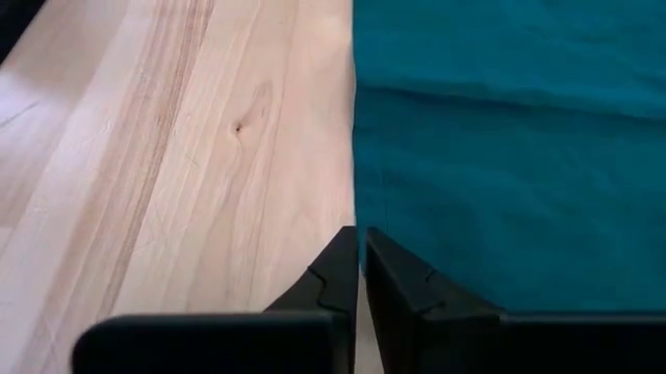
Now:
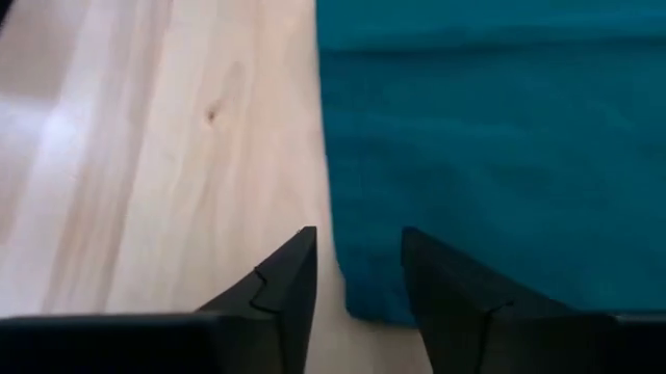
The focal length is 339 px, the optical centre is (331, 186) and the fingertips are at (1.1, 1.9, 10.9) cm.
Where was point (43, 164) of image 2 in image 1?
[63, 155]
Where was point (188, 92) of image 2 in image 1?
[217, 104]
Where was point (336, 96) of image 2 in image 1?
[368, 127]
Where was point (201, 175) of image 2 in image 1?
[223, 183]
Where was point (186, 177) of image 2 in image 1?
[208, 183]
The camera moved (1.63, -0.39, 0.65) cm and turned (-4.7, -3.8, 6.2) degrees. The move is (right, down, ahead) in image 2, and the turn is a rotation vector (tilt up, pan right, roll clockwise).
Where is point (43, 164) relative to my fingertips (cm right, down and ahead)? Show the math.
Match in image 1: (63, 155)
Lens distortion: small
Corrected for the turn = (63, 155) rotated by (4.7, 3.8, -6.2) degrees = (93, 156)
Parallax in x = 93 - 43 = 50 px
Pixels from centre = 93 - 331 = -238 px
Depth = (focal length · move right - pixels from centre · move ahead) / parallax = (339 · 1.63 - (-238) · 0.65) / 50 = (552.57 - (-154.7)) / 50 = 707.27 / 50 = 14.1 cm
Right of the camera = (x - centre x) · depth / focal length = (43 - 331) · 14.1 / 339 = -12.0 cm
Down from the camera = (y - centre y) · depth / focal length = (164 - 186) · 14.1 / 339 = -0.9 cm
Offset = (right, down, depth) - fingertips = (-12.0, -0.9, 14.1) - (1.1, 1.9, 10.9) = (-13.1, -2.8, 3.2) cm
Is that point where the fingertips would close? no
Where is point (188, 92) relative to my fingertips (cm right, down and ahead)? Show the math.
Match in image 1: (217, 104)
Lens distortion: small
Corrected for the turn = (217, 104) rotated by (4.7, 3.8, -6.2) degrees = (230, 88)
Parallax in x = 230 - 188 = 42 px
Pixels from centre = 230 - 331 = -101 px
Depth = (focal length · move right - pixels from centre · move ahead) / parallax = (339 · 1.63 - (-101) · 0.65) / 42 = (552.57 - (-65.65)) / 42 = 618.22 / 42 = 14.7 cm
Right of the camera = (x - centre x) · depth / focal length = (188 - 331) · 14.7 / 339 = -6.2 cm
Down from the camera = (y - centre y) · depth / focal length = (92 - 186) · 14.7 / 339 = -4.1 cm
Offset = (right, down, depth) - fingertips = (-6.2, -4.1, 14.7) - (1.1, 1.9, 10.9) = (-7.3, -6.0, 3.8) cm
Is that point where the fingertips would close? no
